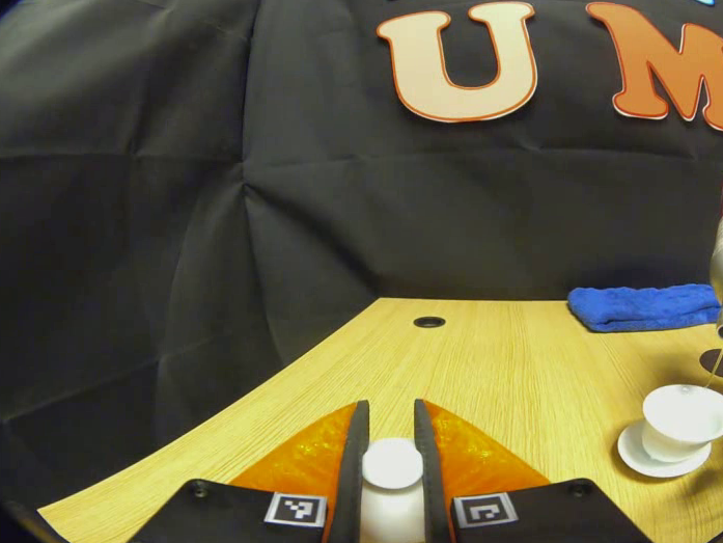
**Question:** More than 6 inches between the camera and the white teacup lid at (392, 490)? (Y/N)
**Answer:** N.

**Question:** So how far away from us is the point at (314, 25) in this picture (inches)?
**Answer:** 23.3

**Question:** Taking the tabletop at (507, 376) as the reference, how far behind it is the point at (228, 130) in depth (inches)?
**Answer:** 10.2

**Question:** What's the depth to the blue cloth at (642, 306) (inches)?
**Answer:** 16.1

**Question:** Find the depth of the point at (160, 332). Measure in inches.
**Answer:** 19.7

